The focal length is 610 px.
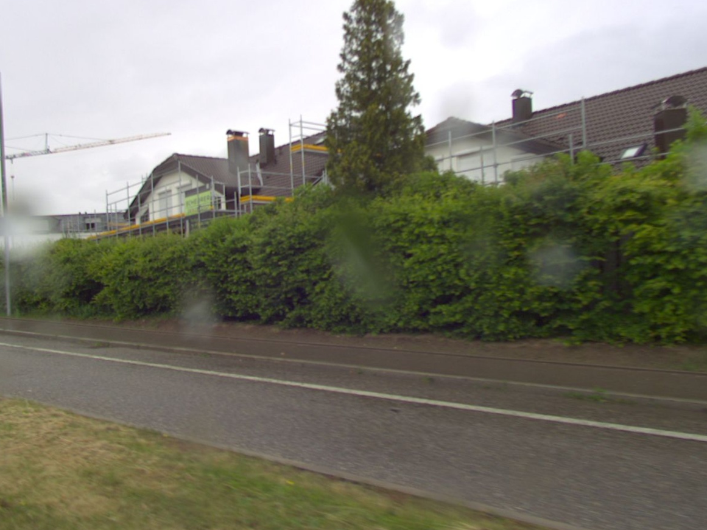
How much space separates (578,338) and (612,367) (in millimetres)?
944

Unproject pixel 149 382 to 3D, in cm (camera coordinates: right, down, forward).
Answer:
(-532, 298, 1520)

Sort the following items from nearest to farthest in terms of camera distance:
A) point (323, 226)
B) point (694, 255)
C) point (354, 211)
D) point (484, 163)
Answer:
point (694, 255) < point (323, 226) < point (354, 211) < point (484, 163)

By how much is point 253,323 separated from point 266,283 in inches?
99.9

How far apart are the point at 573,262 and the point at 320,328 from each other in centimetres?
501

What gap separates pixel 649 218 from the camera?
9.82 metres

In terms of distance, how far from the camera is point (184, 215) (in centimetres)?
2825

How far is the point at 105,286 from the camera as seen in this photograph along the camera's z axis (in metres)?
16.1

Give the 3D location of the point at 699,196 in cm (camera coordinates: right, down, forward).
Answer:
(480, -93, 948)

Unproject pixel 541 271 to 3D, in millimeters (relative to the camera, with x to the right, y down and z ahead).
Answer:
(2890, 105, 10144)

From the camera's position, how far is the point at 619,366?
30.3ft

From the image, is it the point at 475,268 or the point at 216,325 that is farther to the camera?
the point at 216,325

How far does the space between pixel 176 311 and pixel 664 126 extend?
13.1 meters

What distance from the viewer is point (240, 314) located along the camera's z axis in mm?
14190

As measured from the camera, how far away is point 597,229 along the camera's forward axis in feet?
37.5

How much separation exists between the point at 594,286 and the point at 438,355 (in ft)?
8.34

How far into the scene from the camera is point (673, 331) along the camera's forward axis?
9.36 metres

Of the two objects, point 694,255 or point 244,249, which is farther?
point 244,249

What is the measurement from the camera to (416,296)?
11.5 m

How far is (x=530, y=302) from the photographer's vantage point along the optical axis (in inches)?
406

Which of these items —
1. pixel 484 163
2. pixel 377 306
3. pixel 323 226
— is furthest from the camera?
pixel 484 163

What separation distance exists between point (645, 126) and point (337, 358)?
13972mm

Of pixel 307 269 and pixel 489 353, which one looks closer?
pixel 489 353
